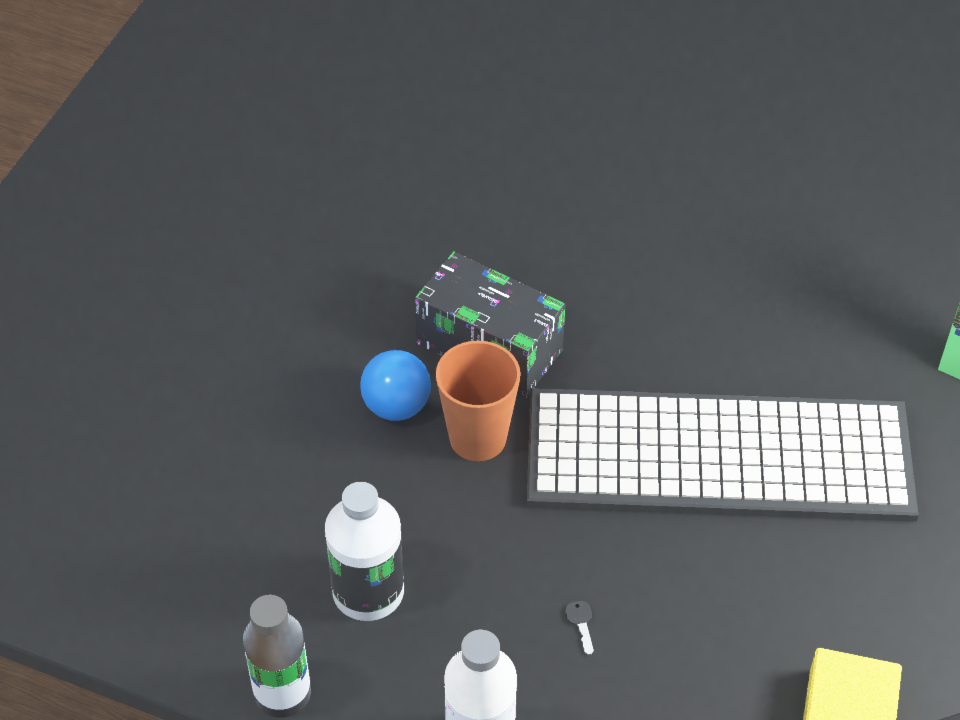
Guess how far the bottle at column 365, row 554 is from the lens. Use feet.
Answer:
approximately 5.1 feet
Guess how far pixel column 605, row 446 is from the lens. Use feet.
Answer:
approximately 5.7 feet
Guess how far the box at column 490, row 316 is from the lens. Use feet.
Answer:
approximately 5.8 feet
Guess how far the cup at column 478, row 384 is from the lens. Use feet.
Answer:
approximately 5.7 feet
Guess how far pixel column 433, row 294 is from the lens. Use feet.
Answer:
approximately 5.8 feet
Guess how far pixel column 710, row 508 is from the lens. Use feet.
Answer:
approximately 5.6 feet
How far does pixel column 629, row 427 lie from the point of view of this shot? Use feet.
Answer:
approximately 5.7 feet
